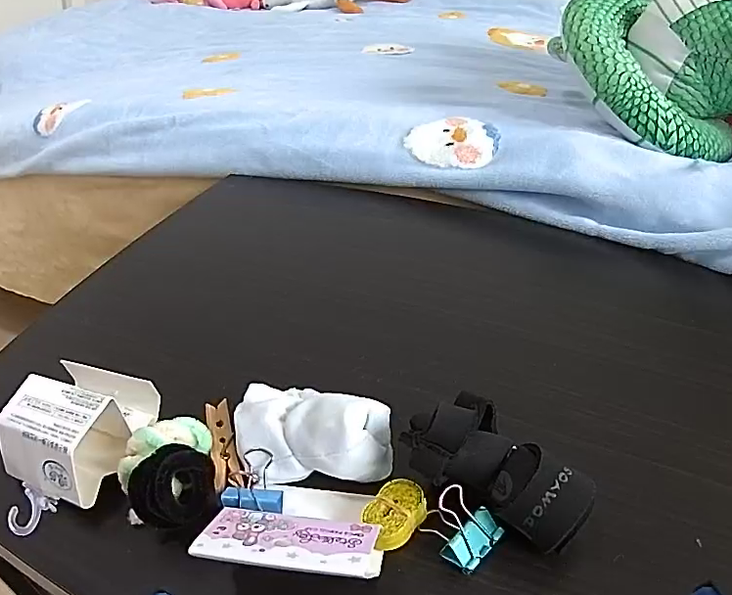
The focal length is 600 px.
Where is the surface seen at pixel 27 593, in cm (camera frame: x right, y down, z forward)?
(-27.2, 21.1, 37.4)

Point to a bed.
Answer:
(331, 91)

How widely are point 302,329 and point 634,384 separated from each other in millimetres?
193

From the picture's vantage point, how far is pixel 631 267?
40.8cm

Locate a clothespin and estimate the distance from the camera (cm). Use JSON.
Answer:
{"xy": [220, 433], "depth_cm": 27.3}

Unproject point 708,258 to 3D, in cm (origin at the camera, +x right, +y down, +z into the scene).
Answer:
(25.4, -3.9, 40.3)

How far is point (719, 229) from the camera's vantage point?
404 millimetres

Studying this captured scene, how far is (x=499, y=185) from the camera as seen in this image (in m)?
0.471

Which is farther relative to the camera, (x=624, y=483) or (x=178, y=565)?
(x=624, y=483)

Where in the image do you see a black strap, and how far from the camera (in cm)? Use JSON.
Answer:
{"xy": [509, 467], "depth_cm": 23.0}

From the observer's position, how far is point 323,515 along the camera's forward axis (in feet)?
0.795

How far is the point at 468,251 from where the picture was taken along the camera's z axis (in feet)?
1.403

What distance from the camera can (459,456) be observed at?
22.6 centimetres

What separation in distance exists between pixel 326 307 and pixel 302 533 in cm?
18.9

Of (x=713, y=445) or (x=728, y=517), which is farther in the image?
(x=713, y=445)

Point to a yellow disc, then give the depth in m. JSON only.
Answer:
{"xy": [392, 512], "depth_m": 0.230}

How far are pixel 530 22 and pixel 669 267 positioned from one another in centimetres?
100.7

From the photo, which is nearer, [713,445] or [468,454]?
[468,454]

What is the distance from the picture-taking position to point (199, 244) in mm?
459

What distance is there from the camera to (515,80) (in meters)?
0.779

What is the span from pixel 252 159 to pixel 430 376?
335 millimetres
